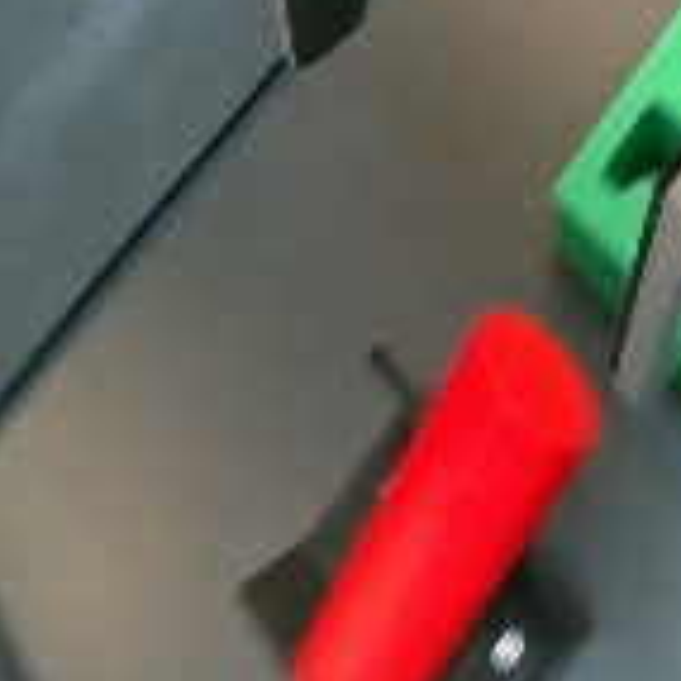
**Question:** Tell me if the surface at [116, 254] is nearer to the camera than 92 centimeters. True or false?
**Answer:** true

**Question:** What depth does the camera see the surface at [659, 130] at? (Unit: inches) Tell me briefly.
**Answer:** The camera sees the surface at [659, 130] at a depth of 13.1 inches.

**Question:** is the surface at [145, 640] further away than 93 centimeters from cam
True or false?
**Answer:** false

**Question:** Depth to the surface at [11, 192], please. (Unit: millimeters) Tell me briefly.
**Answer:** The surface at [11, 192] has a depth from the camera of 423 millimeters.

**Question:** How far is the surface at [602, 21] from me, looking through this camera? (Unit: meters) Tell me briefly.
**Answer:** The distance between the lens and the surface at [602, 21] is 0.388 meters.

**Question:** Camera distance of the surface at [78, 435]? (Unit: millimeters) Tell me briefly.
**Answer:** The estimated depth of the surface at [78, 435] from the camera is 431 millimeters.

